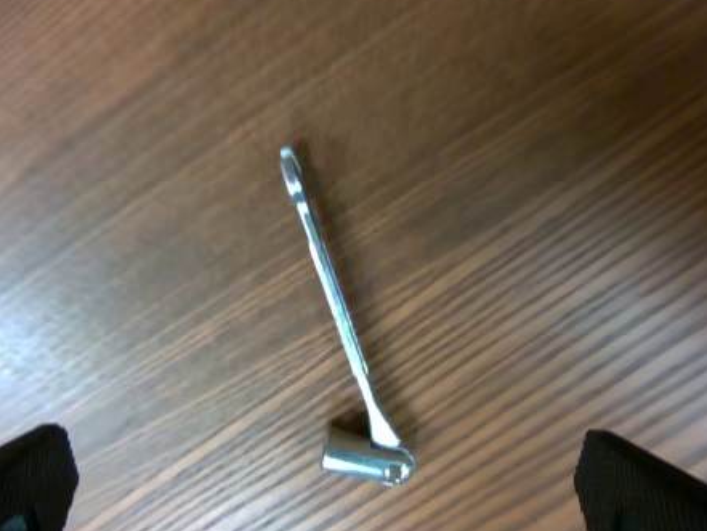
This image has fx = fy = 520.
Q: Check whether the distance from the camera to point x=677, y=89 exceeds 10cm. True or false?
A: true
